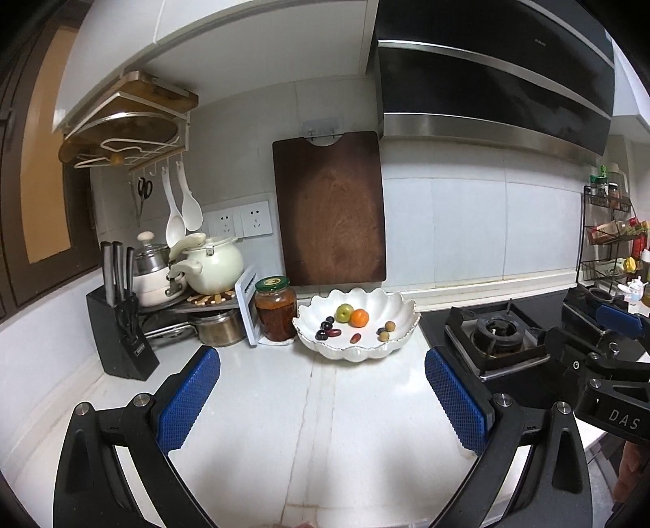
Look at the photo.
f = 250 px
> Someone wants to drag the green fruit at (x=344, y=310) to the knife block at (x=125, y=356). Do they drag it right or left in the picture?
Left.
> Toward the knife block at (x=125, y=356), how far does the white scalloped bowl at (x=384, y=307) need to go in each camera direction: left/right, up/down, forward/back? Use cm. No need to be exact.
61 centimeters to the left, 10 centimeters down, 22 centimeters back.
> Which way, up or down in the image, would the knife block at (x=125, y=356) have to slide to end up at the brown cutting board at (x=330, y=197)?
Up.
> in the image, relative to the brown cutting board at (x=330, y=197), is the knife block at (x=125, y=356) left or right?
Left.
> If the robot picked up the green fruit at (x=344, y=310) and carried it over to the brown cutting board at (x=330, y=197), would it move up or down in the image?
Up.
> With fingers that open to 50 centimeters, is the brown cutting board at (x=330, y=197) narrow enough for the gripper to close around it?
Yep.
